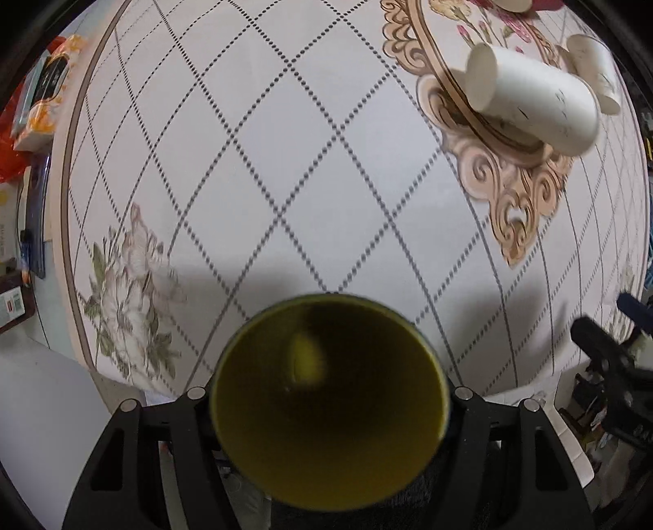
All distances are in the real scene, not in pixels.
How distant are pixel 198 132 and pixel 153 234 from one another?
0.078 metres

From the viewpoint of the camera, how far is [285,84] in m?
0.124

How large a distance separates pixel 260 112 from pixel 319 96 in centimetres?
3.8

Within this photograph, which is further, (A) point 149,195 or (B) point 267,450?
(A) point 149,195

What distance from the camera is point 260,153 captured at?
0.136 metres

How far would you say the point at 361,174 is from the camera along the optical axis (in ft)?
0.458

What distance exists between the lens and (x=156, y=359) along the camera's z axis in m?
0.172

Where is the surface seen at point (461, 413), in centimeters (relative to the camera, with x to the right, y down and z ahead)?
(4.5, 4.6, 6.7)

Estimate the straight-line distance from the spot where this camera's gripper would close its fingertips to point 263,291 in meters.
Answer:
0.055

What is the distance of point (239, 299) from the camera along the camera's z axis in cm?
15.8

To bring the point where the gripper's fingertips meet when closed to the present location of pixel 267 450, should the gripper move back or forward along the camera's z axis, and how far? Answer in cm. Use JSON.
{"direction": "back", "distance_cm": 5.5}

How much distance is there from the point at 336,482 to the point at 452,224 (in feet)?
0.505

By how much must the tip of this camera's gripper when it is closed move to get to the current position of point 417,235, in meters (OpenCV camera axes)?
(0.056, -0.060, 0.018)

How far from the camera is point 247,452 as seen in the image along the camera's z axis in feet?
0.222

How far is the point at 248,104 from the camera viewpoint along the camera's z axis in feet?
0.416

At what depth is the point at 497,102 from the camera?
0.302 feet

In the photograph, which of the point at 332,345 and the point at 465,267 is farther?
the point at 465,267

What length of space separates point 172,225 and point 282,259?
0.272ft

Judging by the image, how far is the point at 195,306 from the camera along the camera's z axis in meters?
0.160

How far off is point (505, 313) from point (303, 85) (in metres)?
0.220

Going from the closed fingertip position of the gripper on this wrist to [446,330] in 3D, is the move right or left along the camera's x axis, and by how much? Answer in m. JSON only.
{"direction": "right", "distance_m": 0.086}

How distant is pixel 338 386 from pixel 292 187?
0.118 m

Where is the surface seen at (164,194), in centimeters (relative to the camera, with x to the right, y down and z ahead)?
(-11.3, -5.7, 14.0)

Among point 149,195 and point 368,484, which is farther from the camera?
point 149,195

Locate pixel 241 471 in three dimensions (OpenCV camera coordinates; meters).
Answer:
(-0.027, 0.061, 0.057)
